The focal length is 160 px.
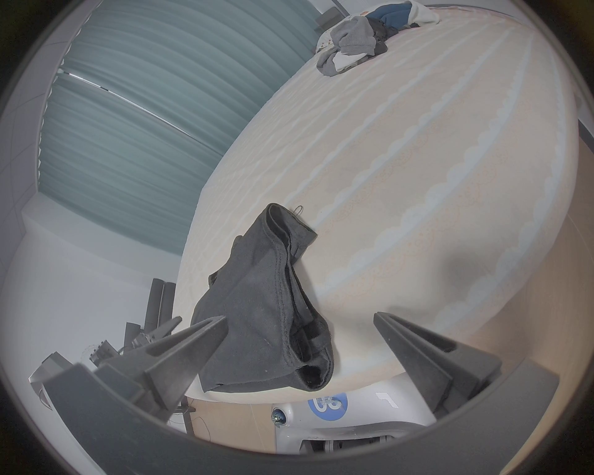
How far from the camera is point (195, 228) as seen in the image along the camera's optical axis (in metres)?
0.775

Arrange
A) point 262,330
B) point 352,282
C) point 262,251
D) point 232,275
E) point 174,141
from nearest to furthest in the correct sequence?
point 352,282, point 262,330, point 262,251, point 232,275, point 174,141

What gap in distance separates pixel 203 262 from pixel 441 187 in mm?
555

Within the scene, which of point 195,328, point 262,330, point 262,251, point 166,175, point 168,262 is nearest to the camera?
point 195,328

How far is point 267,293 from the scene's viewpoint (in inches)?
6.71

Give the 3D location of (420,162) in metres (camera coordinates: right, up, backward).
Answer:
(0.120, 0.072, -0.122)

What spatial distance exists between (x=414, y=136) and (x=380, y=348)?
20.9 centimetres

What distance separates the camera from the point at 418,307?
9.2cm

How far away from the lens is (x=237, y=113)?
119.4 cm

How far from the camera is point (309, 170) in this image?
23.9cm

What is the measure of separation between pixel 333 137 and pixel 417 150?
141 mm

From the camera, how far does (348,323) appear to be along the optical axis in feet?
0.401

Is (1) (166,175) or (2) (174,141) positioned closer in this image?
(2) (174,141)

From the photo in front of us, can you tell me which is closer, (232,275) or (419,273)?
(419,273)

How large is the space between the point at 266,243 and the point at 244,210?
18.7cm

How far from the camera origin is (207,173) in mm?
1510

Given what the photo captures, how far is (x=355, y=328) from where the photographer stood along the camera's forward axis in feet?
0.382

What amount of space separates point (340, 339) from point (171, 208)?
2.198 m

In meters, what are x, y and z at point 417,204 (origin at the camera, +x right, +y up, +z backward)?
(0.103, 0.028, -0.116)

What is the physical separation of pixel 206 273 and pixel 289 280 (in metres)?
0.341

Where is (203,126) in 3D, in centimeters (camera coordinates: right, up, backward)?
(-86.8, 102.8, -117.0)

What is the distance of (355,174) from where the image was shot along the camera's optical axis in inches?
6.90

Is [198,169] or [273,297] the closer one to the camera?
[273,297]
